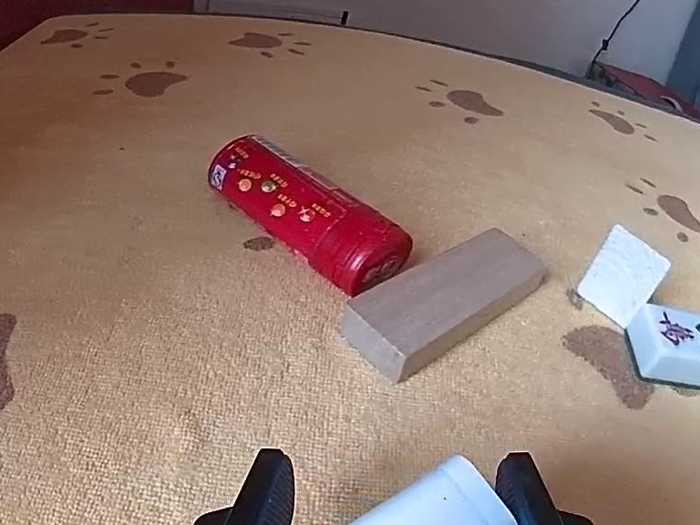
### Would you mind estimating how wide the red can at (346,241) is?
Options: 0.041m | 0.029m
0.029m

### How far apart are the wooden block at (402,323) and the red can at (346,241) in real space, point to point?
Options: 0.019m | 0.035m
0.035m

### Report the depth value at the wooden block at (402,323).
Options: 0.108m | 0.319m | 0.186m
0.186m

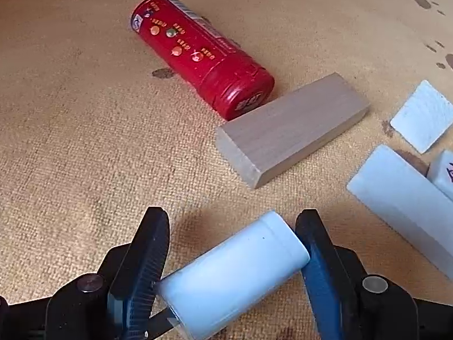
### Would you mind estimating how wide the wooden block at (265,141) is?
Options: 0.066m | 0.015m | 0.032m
0.032m

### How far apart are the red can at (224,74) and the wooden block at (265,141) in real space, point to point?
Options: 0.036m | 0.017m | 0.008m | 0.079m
0.036m

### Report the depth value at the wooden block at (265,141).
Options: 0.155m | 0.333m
0.155m

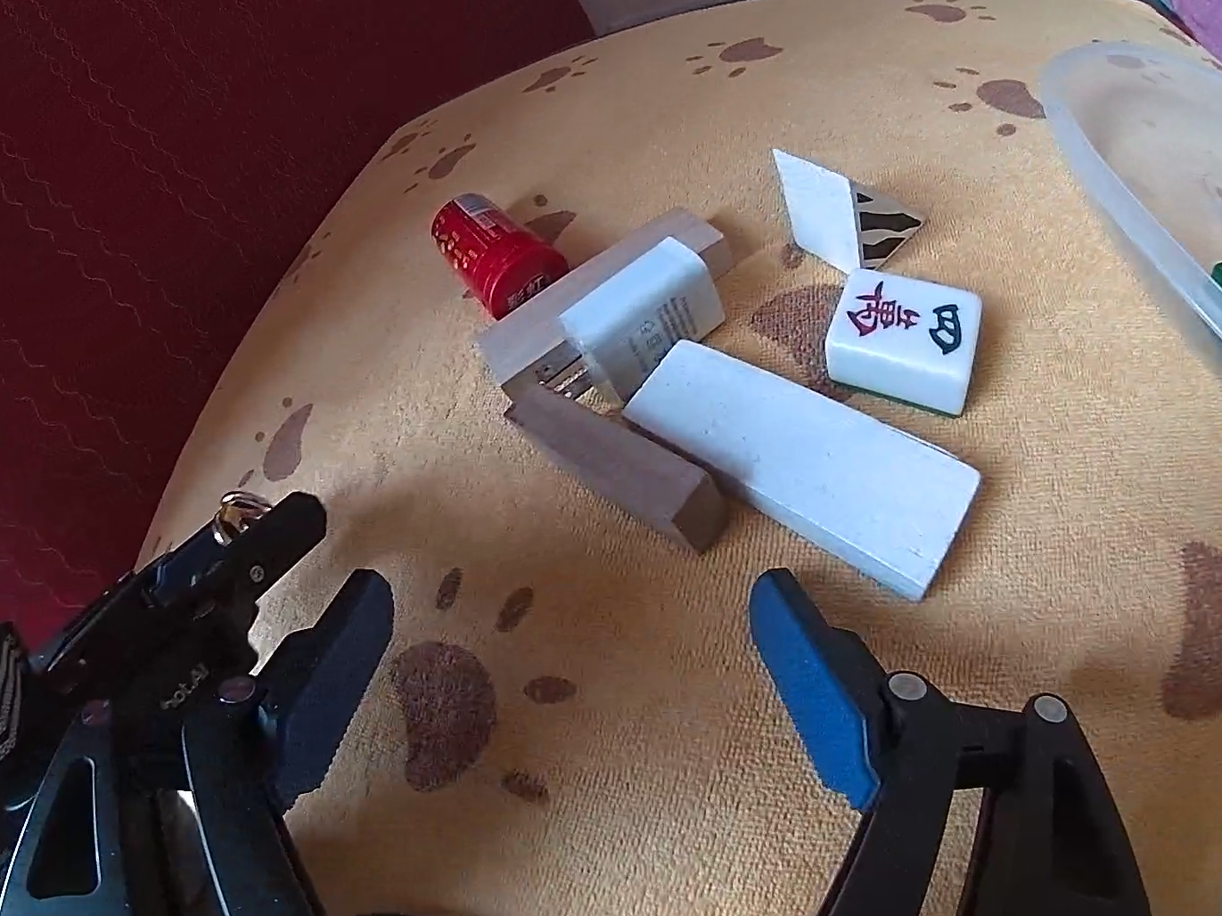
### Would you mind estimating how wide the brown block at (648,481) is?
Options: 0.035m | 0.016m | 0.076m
0.016m

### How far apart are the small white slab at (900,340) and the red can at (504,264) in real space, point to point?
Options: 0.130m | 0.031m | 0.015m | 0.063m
0.130m

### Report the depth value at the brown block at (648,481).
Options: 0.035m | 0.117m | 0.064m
0.117m

